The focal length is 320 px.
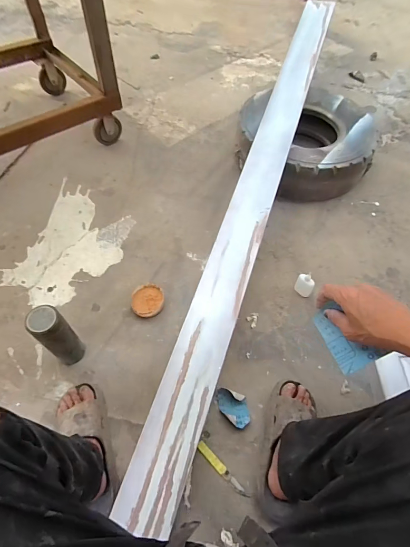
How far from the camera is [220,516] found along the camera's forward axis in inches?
25.77

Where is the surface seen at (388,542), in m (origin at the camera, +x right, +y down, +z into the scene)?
(0.183, 0.268, 0.317)

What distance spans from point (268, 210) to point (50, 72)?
3.685ft

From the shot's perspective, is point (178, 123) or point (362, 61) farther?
point (362, 61)

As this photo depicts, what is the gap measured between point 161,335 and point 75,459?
0.362 meters

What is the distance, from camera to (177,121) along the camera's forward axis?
4.446 ft

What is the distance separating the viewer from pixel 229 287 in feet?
2.621

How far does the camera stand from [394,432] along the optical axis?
356 mm

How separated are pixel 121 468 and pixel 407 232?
3.718ft

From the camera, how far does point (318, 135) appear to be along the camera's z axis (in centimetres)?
120.2

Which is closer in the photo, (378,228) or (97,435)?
(97,435)

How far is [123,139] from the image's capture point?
1.279 m

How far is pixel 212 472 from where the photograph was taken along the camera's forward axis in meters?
0.692

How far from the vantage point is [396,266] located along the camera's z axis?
40.03 inches

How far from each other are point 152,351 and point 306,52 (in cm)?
116.7

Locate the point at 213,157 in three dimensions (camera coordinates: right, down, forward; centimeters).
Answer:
(3.2, -45.0, 122.9)

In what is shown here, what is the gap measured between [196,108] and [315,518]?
147.3 centimetres

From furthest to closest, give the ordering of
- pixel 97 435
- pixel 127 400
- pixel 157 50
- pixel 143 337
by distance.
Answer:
pixel 157 50 → pixel 143 337 → pixel 127 400 → pixel 97 435

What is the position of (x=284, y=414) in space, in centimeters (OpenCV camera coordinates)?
(17.5, 31.2, 70.2)

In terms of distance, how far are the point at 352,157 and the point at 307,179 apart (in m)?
0.155

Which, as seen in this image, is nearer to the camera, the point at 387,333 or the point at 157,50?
the point at 387,333

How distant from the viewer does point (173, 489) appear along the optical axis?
629mm

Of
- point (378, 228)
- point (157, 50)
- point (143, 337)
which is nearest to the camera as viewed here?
point (143, 337)
